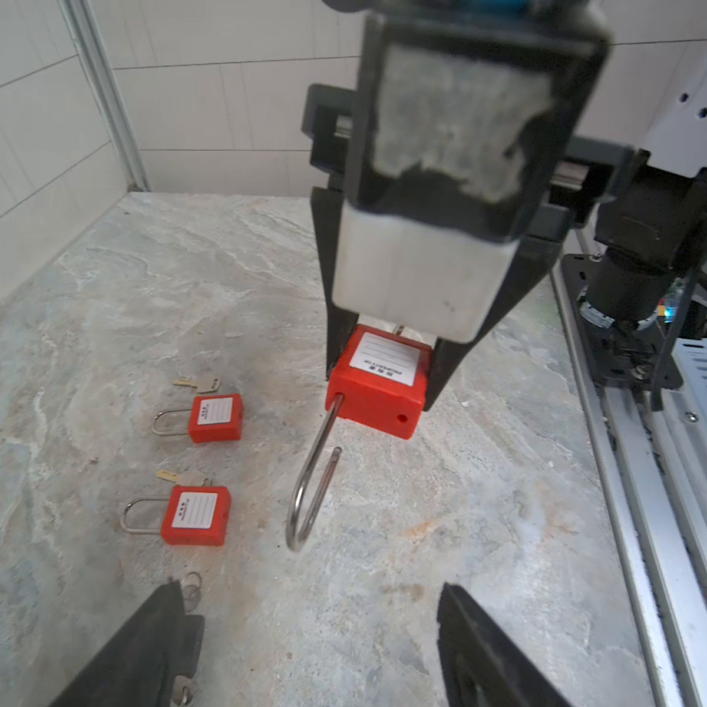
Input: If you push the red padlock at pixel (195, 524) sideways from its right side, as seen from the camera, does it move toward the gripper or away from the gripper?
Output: away from the gripper
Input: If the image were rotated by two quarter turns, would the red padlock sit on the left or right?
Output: right
